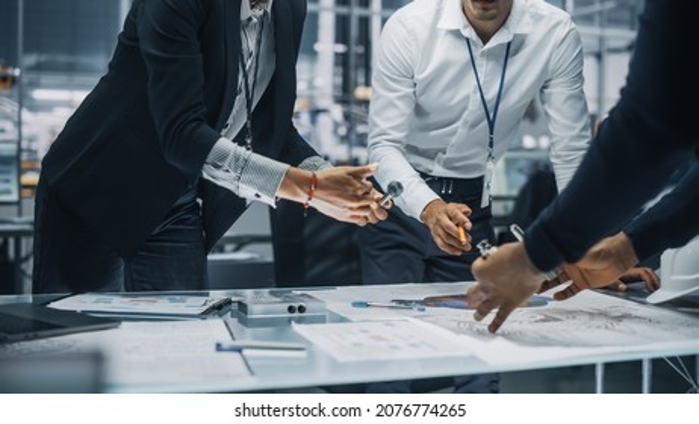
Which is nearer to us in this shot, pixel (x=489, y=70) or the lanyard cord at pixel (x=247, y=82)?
The lanyard cord at pixel (x=247, y=82), I think.
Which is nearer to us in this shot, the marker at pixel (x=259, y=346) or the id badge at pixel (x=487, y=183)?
The marker, I think.
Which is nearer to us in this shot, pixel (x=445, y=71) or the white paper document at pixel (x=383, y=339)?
The white paper document at pixel (x=383, y=339), I think.
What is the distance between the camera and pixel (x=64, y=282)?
2.43 m, roughly.
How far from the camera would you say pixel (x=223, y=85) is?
About 2.29 m from the camera.
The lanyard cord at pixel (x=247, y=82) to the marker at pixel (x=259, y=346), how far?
~0.78 m
